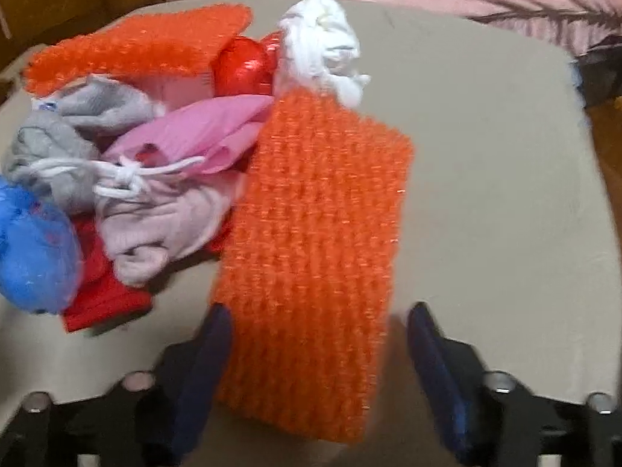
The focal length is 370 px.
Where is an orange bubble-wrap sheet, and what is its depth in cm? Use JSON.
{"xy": [306, 264], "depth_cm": 12.0}
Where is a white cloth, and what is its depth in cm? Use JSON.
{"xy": [319, 44], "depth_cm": 15.4}
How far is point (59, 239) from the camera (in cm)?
10.3
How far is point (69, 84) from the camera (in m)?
0.13
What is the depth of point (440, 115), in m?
0.21
